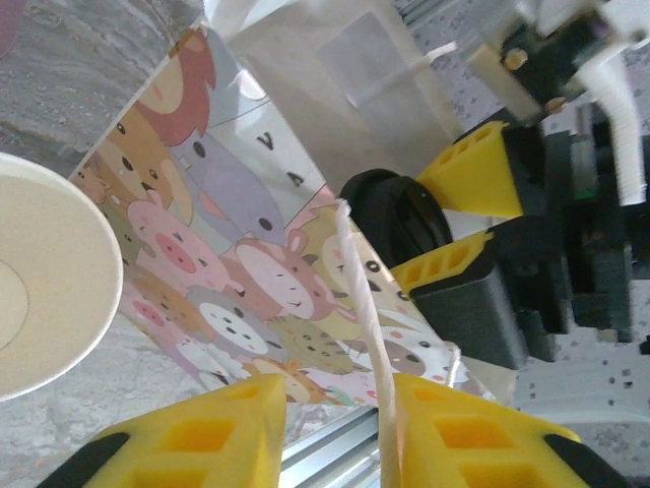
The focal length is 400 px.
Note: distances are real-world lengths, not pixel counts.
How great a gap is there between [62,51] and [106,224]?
270mm

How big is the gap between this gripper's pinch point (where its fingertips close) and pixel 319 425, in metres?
0.394

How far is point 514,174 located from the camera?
0.671 feet

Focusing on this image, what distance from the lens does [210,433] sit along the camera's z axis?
0.232 feet

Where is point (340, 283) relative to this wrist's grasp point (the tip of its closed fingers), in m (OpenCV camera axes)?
(0.003, -0.020, 0.068)

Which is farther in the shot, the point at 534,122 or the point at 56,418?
the point at 56,418

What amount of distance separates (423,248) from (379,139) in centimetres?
7.6

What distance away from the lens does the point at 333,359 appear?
203 mm

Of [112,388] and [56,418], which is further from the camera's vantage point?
[112,388]

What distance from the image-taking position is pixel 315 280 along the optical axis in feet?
0.555

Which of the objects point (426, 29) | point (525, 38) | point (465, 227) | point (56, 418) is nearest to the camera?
point (525, 38)

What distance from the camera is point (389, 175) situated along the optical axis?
0.748 ft

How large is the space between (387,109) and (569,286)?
0.143 metres

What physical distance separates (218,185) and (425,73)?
129 millimetres

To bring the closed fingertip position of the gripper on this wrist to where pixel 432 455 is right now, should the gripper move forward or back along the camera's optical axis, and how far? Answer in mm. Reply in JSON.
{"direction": "back", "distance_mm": 35}

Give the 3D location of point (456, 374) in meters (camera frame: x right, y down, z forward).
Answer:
(0.053, 0.054, 0.167)

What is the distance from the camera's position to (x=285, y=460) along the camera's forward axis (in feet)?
1.334

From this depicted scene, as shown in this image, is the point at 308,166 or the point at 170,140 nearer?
the point at 308,166

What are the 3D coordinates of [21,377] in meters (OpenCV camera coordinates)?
(-0.108, 0.047, 0.139)

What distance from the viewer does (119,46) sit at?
14.86 inches

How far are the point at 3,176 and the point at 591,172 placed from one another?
222 mm

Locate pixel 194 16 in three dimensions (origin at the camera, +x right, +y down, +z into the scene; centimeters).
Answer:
(-15.5, -26.0, 45.1)

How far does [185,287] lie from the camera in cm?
23.7

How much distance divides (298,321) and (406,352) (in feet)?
0.183

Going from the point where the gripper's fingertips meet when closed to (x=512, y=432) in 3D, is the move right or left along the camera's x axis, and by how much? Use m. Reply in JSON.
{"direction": "right", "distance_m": 0.028}

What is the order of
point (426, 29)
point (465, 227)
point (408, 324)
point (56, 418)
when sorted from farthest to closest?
point (426, 29), point (56, 418), point (465, 227), point (408, 324)

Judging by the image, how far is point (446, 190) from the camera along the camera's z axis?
22.9 centimetres
